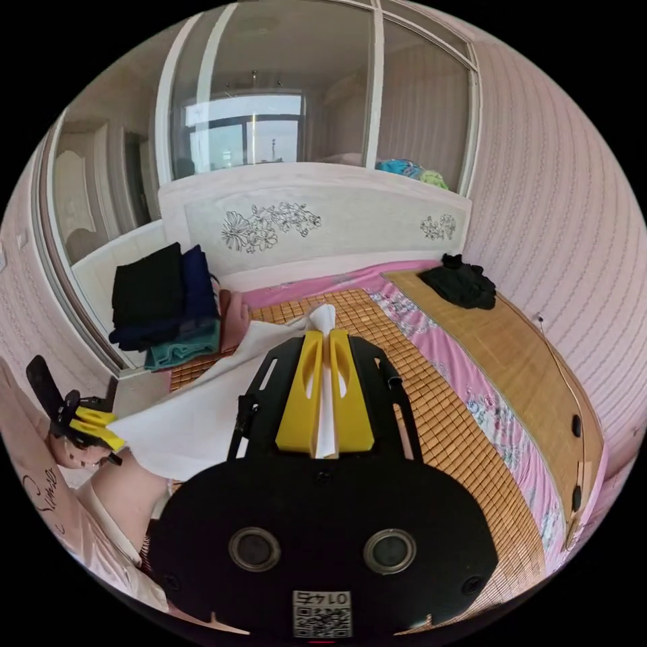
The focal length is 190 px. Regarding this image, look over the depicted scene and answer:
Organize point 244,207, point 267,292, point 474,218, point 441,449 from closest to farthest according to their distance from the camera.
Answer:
point 441,449, point 244,207, point 267,292, point 474,218

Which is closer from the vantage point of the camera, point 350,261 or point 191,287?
point 191,287

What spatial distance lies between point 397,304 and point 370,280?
9.11 inches

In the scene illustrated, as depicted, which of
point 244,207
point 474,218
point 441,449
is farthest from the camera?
point 474,218

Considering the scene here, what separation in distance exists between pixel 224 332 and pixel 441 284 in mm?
1195

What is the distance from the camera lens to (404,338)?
28.55 inches

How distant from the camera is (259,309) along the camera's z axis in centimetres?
79.6

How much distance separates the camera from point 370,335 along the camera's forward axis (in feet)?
2.37

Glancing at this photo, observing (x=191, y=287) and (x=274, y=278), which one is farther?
(x=274, y=278)

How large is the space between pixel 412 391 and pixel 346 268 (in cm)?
75.1

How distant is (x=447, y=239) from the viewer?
1.24 m

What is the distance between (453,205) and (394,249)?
718 millimetres

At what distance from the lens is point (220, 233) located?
2.178ft

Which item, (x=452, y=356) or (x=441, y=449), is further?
(x=452, y=356)

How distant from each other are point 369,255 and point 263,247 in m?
0.61

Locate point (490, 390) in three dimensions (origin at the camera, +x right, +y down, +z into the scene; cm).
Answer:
(66.2, 24.0, 55.6)

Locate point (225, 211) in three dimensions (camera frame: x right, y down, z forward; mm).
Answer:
(-400, -482, 620)

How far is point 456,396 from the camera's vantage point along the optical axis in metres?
0.54

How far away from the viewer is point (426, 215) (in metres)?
1.03

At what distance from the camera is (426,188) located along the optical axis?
911mm

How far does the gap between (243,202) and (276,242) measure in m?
0.23

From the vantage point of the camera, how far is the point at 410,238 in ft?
3.59

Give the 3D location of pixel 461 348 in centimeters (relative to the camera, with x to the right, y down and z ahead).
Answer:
(61.3, 7.9, 70.9)
